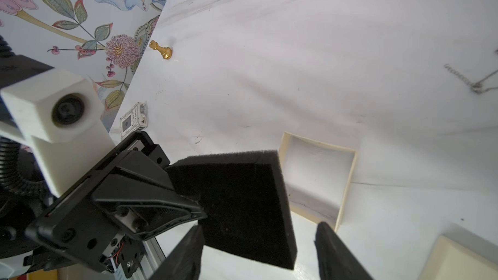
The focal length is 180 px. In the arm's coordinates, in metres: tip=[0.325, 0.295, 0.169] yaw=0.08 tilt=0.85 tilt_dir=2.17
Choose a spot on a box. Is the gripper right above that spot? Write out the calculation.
Box: pixel (317, 164)
Where the gripper would land: (271, 233)
Gap right in the image ≈ 0.001 m
Gap up in the image ≈ 0.050 m
Image right, in the arm's axes = (cos(yaw), sin(yaw)) = (cos(0.08), sin(0.08)) = (0.997, 0.080)
Image up, in the arm's axes = (-sin(yaw), cos(yaw)) = (-0.080, 0.997)
Move = gap right × image right + gap up × image up = 0.001 × (0.997, 0.080) + 0.050 × (-0.080, 0.997) = (-0.003, 0.050) m
New position = tip + move = (0.325, 0.295) + (-0.003, 0.050) = (0.322, 0.345) m
Length of the move = √((-0.003)² + 0.050²) = 0.050 m
Lined up (within 0.02 m)? 0.050 ≥ 0.02, so no
